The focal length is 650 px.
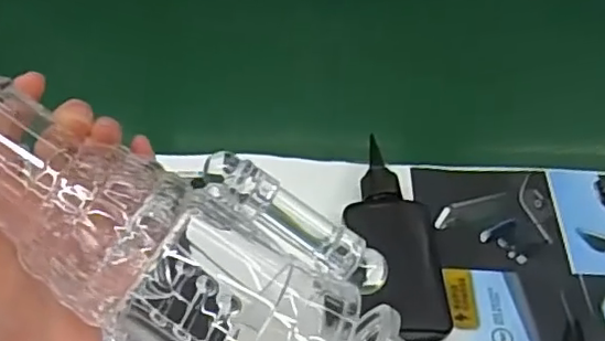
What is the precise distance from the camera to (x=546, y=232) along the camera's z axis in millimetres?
458

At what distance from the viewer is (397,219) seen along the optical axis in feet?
1.44

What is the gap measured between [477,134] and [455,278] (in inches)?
22.85

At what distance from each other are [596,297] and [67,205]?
13.43 inches

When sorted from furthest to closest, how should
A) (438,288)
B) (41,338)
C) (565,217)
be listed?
(565,217)
(438,288)
(41,338)

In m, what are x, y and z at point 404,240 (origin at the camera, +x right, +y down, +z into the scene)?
(0.064, 0.045, 0.431)

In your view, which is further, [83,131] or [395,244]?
[395,244]

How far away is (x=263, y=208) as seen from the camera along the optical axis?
294 millimetres

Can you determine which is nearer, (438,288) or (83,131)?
(83,131)

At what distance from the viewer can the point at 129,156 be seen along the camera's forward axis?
257 mm

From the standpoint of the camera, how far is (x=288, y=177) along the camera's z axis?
0.45 meters

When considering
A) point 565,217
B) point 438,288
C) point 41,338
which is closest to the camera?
point 41,338

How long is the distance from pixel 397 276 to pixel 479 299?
2.24 inches

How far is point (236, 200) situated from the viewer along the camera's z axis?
29.0 centimetres

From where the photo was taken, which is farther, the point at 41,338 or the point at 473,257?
the point at 473,257

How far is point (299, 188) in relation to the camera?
0.45 metres

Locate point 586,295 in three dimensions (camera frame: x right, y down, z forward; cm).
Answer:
(17.6, 7.8, 43.4)

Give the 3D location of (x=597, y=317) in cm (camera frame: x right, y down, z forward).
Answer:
(17.9, 9.1, 42.7)

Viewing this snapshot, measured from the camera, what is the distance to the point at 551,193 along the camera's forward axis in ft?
1.55

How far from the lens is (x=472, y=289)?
0.43m

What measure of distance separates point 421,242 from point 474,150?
58.3 cm

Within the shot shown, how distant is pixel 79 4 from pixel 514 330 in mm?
577

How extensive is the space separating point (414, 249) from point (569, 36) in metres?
0.64
